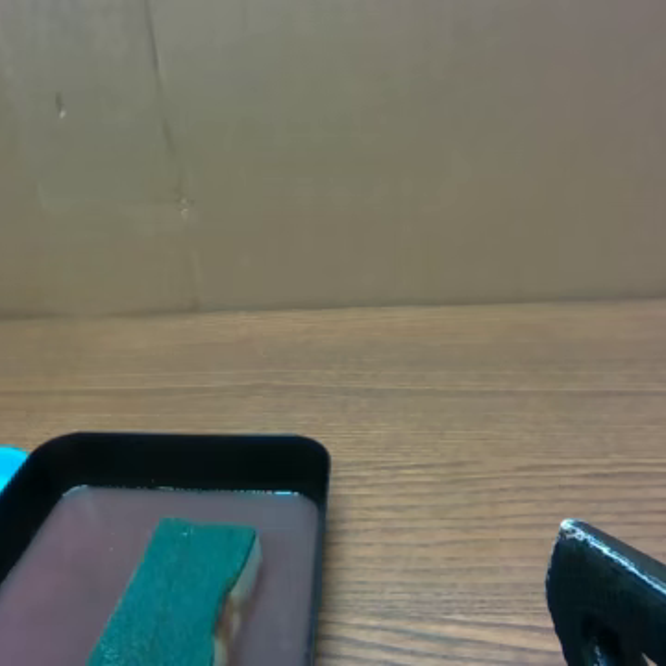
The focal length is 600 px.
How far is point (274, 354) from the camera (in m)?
0.55
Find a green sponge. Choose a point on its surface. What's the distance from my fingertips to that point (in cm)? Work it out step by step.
Where the fingertips would meet: pixel (256, 551), depth ~ 9.5 cm
Green sponge: pixel (174, 622), depth ~ 26.5 cm
Ahead = object depth - fingertip depth = 26.5 - 9.5 = 17.0 cm
Right of the fingertips ~ -3.6 cm
Down from the fingertips ~ 9.4 cm
Straight-line distance = sqrt(ahead**2 + right**2 + down**2) = sqrt(17.0**2 + (-3.6)**2 + 9.4**2) = 19.8 cm
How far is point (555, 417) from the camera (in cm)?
42.1
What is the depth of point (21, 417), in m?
0.50
